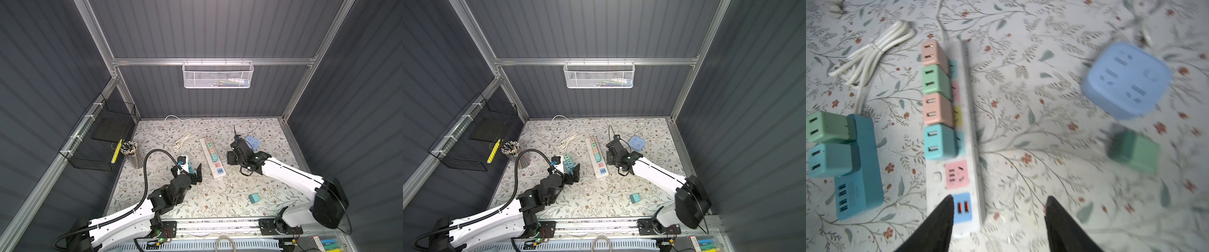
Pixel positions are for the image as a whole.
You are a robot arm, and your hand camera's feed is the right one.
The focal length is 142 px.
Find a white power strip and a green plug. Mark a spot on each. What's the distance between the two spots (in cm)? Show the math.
White power strip: pixel (971, 131), depth ≈ 22.6 cm
Green plug: pixel (1133, 150), depth ≈ 19.0 cm
Offset across the image ≈ 22.7 cm
Depth offset = 22.6 - 19.0 = 3.6 cm
Total distance = sqrt(offset across the image^2 + depth offset^2) = sqrt(22.7^2 + 3.6^2) = 23.0 cm
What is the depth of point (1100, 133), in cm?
22.6
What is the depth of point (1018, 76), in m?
0.267
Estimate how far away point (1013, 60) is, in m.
0.277
